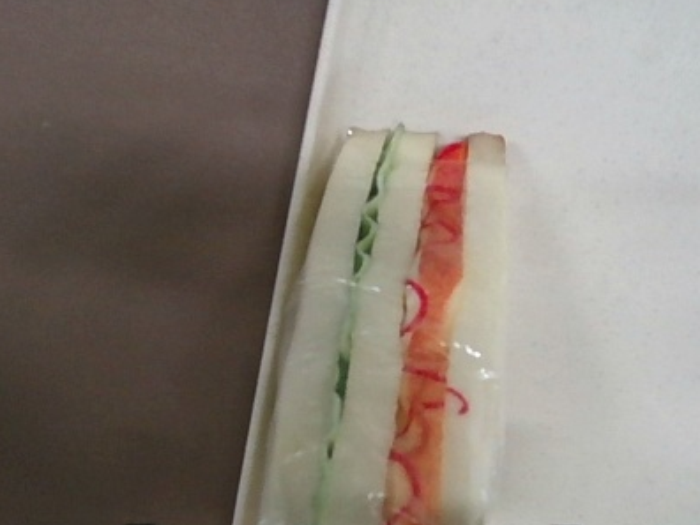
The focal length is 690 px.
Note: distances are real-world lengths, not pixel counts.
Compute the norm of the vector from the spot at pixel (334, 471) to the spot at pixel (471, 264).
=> Looks like 6.3 cm.
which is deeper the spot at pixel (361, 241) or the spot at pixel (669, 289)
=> The spot at pixel (669, 289), it's more distant.
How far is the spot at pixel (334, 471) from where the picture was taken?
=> I'd say 14.4 cm.
